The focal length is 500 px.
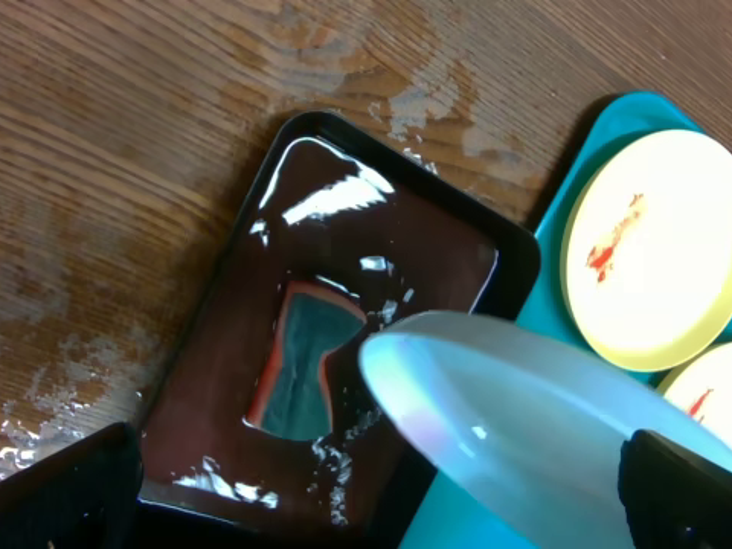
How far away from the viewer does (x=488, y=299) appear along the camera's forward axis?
352mm

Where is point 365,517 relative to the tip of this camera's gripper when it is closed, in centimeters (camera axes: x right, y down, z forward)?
(-0.3, 14.4, 26.6)

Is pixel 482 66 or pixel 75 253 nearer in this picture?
pixel 75 253

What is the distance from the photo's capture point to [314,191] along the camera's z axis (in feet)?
1.014

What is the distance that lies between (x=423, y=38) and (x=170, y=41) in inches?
5.97

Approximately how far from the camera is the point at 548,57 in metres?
0.341

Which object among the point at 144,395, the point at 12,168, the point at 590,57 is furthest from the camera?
the point at 590,57

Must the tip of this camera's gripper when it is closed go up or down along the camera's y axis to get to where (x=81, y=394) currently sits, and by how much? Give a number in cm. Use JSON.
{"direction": "down", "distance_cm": 3.6}

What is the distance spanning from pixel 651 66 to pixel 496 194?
0.162 meters

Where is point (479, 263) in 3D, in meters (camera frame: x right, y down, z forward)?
(0.081, -0.008, 0.349)

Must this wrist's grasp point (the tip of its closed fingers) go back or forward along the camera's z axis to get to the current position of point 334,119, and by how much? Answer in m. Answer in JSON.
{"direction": "forward", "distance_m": 0.194}

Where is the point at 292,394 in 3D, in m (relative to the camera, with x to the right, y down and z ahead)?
(-0.048, 0.078, 0.326)

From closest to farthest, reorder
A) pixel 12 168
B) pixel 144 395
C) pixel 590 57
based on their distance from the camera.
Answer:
pixel 12 168 → pixel 144 395 → pixel 590 57

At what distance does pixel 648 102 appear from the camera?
359 millimetres

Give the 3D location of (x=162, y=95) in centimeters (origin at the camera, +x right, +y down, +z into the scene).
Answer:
(-11.4, -10.0, 28.0)

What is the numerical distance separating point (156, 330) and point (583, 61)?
34.1 cm

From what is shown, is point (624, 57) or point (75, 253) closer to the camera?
point (75, 253)

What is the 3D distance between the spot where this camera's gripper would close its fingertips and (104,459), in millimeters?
48

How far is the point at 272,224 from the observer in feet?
1.002

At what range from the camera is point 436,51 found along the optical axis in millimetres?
319

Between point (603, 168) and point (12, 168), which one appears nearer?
point (12, 168)

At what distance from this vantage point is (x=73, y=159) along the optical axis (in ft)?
0.898

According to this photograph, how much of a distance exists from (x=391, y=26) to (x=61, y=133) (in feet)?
0.655

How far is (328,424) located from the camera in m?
0.336

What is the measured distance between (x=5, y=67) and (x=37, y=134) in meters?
0.035

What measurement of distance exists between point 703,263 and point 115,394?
454 mm

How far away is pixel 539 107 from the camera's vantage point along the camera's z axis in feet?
1.135
